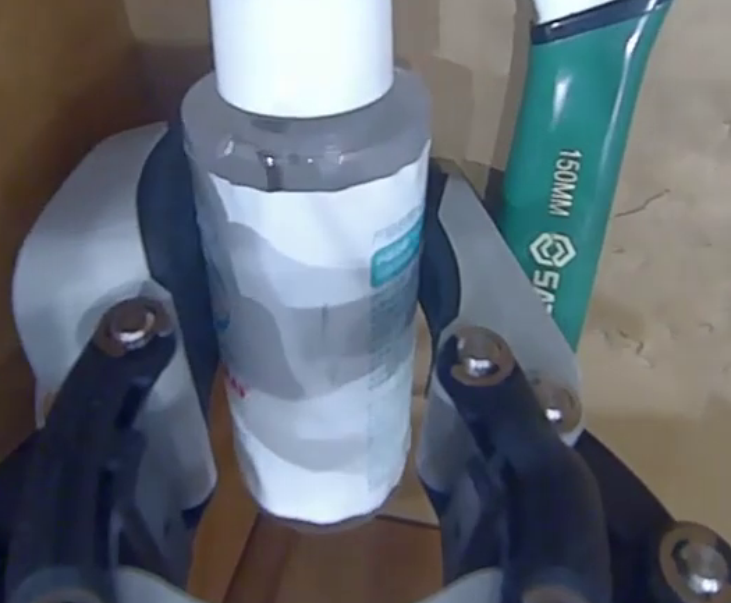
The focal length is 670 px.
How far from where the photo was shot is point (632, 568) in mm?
81

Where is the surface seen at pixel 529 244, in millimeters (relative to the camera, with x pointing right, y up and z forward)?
(32, 11, 132)

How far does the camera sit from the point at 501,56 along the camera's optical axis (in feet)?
0.37

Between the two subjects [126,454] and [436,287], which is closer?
[126,454]

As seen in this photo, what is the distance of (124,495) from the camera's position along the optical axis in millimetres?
80

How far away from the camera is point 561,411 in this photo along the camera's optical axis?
0.308 ft

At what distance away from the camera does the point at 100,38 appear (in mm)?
120

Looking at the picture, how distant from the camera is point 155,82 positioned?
136 millimetres

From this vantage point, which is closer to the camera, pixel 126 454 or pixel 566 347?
pixel 126 454

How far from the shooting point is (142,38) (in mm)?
129

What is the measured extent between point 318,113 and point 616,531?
0.215ft

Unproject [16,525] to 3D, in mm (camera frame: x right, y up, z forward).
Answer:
(-38, -24, 73)

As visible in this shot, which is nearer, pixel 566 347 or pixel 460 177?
pixel 566 347

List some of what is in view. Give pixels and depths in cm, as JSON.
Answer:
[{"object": "spray bottle", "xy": [300, 39], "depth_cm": 8.7}]

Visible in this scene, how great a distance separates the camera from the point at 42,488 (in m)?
0.07

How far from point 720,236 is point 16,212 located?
12.7 centimetres

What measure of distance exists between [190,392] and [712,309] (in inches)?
4.06

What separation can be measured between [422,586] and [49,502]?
6.19 inches
